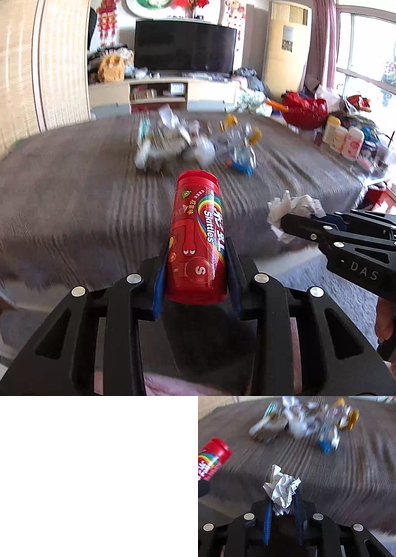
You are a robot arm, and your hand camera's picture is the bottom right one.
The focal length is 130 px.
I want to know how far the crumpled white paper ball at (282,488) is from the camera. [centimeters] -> 10.1 centimeters
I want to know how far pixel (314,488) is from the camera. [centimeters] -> 19.7 centimeters
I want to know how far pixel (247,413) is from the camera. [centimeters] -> 45.2 centimeters
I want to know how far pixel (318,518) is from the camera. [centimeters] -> 8.3 centimeters
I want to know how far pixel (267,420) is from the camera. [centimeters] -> 30.7 centimeters
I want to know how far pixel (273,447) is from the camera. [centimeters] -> 26.6 centimeters
